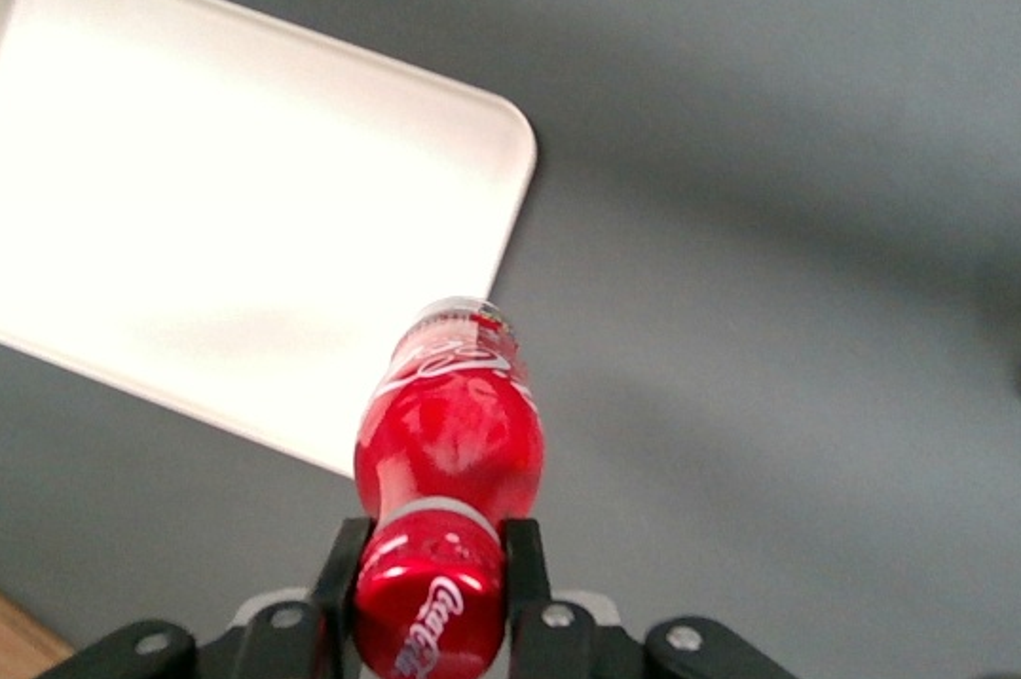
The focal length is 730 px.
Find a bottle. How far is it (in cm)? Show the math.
Pixel: (448, 459)
Opposite edges: (361, 495), (534, 495)
Apparent size = 534 - 361 = 173 px
Actual size ≈ 4.1 cm
Depth = focal length × actual size / apparent size = 730 × 4.1 / 173 = 17.3 cm
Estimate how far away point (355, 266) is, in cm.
48.7
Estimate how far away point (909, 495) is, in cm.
48.0
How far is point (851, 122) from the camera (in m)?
0.467
